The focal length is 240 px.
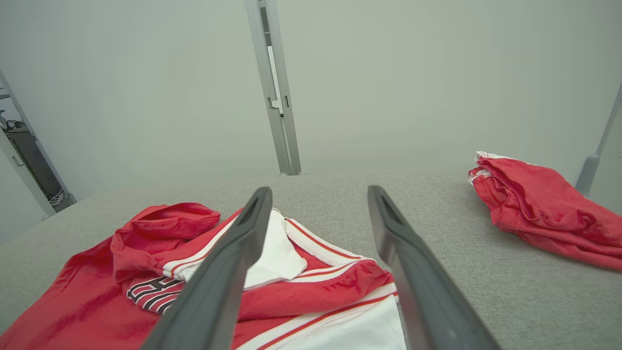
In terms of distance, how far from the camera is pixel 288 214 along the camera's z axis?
376 millimetres

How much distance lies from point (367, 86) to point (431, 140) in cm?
26.0

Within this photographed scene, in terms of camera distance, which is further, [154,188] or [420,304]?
[154,188]

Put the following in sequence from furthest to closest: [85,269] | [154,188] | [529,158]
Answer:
[529,158] → [154,188] → [85,269]

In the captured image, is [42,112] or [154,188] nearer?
[154,188]

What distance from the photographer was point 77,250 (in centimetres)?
36.4

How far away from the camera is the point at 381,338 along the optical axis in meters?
0.198

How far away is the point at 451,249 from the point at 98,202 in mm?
693

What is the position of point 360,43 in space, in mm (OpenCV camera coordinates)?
(139, -356, 656)

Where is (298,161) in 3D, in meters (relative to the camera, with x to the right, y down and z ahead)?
(-0.040, -0.040, 0.832)

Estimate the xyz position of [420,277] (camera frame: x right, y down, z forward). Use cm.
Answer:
(3.1, 3.0, 6.7)

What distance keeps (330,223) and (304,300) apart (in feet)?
0.453

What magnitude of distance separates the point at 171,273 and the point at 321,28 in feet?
2.193

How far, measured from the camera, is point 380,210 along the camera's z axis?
91 millimetres

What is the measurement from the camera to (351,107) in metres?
0.731

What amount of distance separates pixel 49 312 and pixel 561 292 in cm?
52.8

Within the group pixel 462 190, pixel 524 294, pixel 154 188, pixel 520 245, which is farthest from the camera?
pixel 154 188

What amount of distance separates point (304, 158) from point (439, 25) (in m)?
0.533

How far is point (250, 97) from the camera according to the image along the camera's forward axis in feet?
2.482

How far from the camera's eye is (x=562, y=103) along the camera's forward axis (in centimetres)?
65.3

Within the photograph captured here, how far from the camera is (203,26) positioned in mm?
683

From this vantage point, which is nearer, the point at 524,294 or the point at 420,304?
the point at 420,304

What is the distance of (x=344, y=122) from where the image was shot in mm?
753
